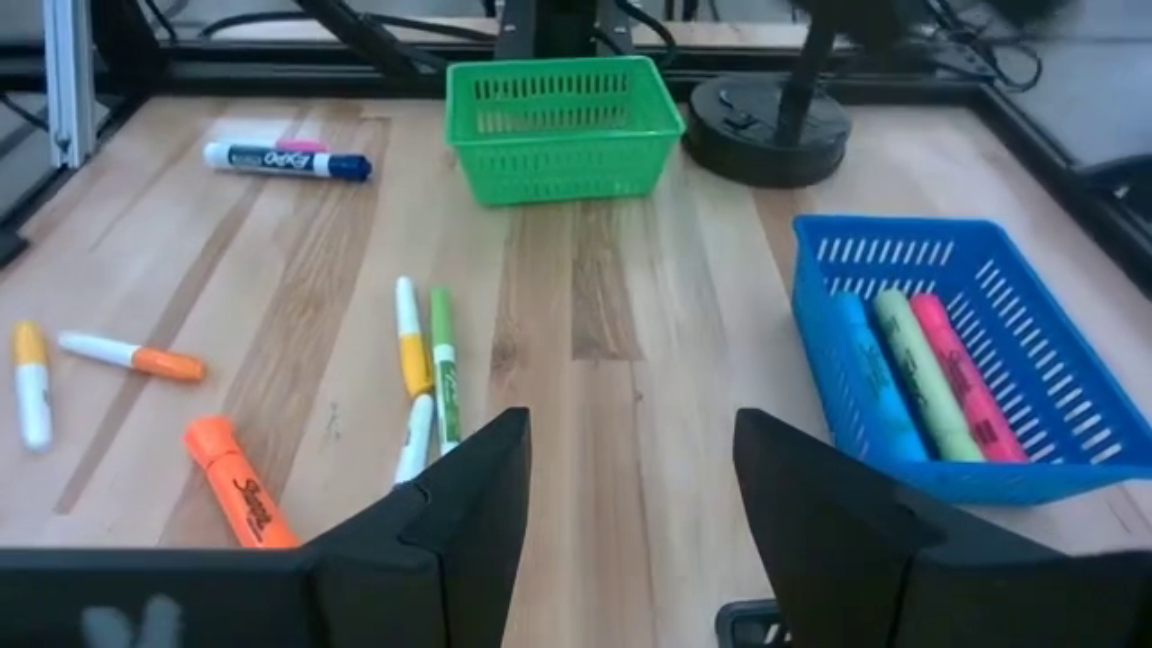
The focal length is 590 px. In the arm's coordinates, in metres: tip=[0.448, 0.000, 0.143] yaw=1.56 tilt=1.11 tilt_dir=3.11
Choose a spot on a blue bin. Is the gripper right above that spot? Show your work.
Blue bin: pixel (974, 360)
Going straight down, the gripper lands: below the image
Error right in the image ≈ 0.209 m
Error up in the image ≈ 0.140 m
Image right, in the arm's axes = (cos(yaw), sin(yaw)) = (cos(1.56), sin(1.56)) = (0.011, 1.000)
Image up, in the arm's axes = (-sin(yaw), cos(yaw)) = (-1.000, 0.011)
Move = error right · image right + error up · image up = 0.209 · (0.011, 1.000) + 0.140 · (-1.000, 0.011) = (-0.138, 0.211) m
Goal = tip + move = (0.448, 0.000) + (-0.138, 0.211) = (0.310, 0.211) m
Length of the move = √((-0.138)² + 0.211²) = 0.252 m
Lined up (within 0.02 m)? 0.252 ≥ 0.02, so no
